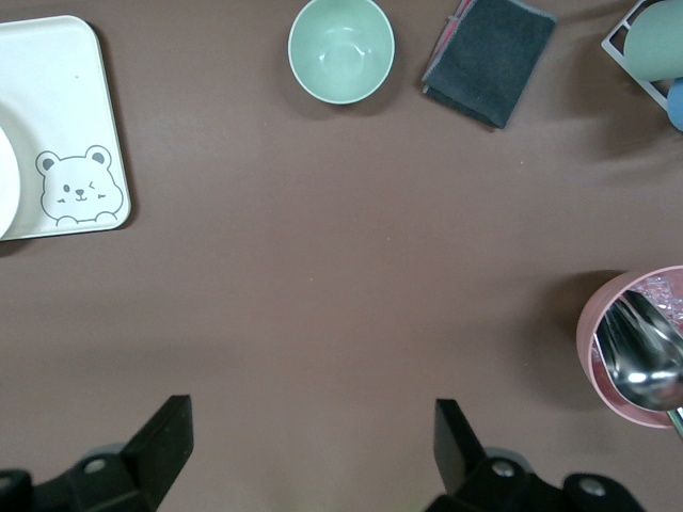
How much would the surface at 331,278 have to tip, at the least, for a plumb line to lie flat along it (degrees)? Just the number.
90
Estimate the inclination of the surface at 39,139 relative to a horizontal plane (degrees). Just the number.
1
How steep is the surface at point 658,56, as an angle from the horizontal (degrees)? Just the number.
76
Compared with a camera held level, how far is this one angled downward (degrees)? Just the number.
80
